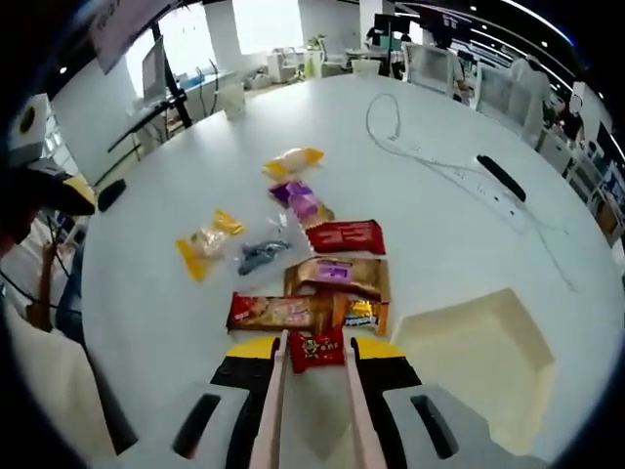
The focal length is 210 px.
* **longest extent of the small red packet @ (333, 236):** 68 millimeters
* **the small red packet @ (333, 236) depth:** 182 millimeters
